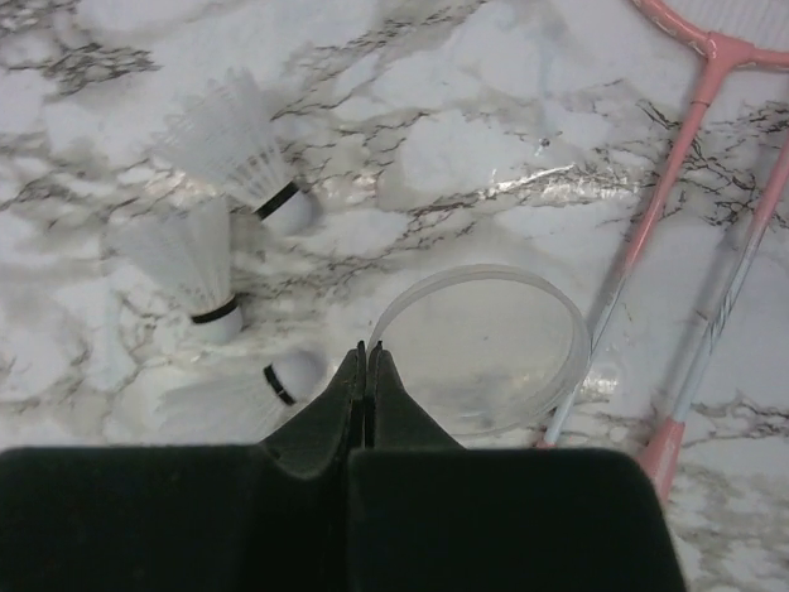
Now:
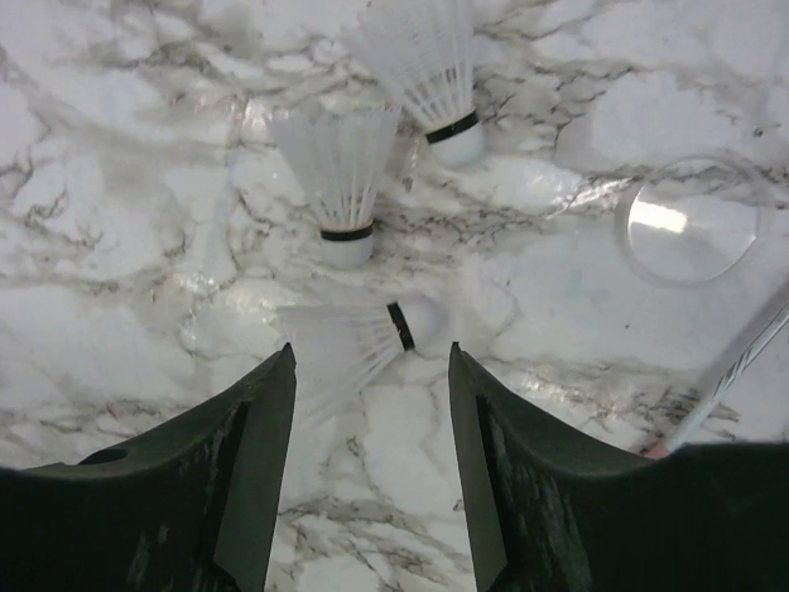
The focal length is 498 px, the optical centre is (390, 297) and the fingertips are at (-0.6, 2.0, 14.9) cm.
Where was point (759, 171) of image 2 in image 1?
[557, 175]
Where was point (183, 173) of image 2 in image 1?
[70, 289]
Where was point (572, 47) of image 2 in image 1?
[367, 106]
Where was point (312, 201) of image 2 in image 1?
[175, 292]
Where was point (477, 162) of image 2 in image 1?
[312, 223]
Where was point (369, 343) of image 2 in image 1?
[250, 408]
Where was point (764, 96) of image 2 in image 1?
[540, 111]
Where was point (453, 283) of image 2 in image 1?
[323, 333]
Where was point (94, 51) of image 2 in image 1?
out of view
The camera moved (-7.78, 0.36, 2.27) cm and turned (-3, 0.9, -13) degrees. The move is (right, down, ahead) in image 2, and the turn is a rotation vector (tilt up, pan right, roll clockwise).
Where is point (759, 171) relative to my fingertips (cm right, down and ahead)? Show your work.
Match in image 1: (557, 175)
Lens distortion: small
Without the rotation = (557, 175) rotated by (3, -0.9, 13) degrees = (577, 188)
Shift in x = 577 - 759 = -182 px
Pixels from centre = 577 - 390 = 187 px
Depth = (focal length * move right - pixels from centre * move ahead) / shift = (498 * (-7.78) - 187 * 2.27) / (-182) = (-3874.44 - 424.49) / (-182) = -4298.93 / (-182) = 23.6 cm
Right of the camera ~ 17.8 cm
Down from the camera ~ -6.1 cm
From the fingertips = (right, down, depth) - fingertips = (17.8, -6.1, 23.6) - (-0.6, 2.0, 14.9) = (18.4, -8.1, 8.7) cm
Between the fingers? no
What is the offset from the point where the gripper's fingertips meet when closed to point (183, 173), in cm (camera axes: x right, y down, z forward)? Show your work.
Match in image 1: (70, 289)
Lens distortion: small
Without the rotation = (70, 289) rotated by (3, -0.9, 13) degrees = (70, 189)
Shift in x = 70 - 183 = -113 px
Pixels from centre = 70 - 390 = -320 px
Depth = (focal length * move right - pixels from centre * move ahead) / shift = (498 * (-7.78) - (-320) * 2.27) / (-113) = (-3874.44 - (-726.4)) / (-113) = -3148.04 / (-113) = 27.9 cm
Right of the camera ~ -11.7 cm
Down from the camera ~ -7.0 cm
From the fingertips = (right, down, depth) - fingertips = (-11.7, -7.0, 27.9) - (-0.6, 2.0, 14.9) = (-11.1, -9.0, 13.0) cm
Between the fingers? no
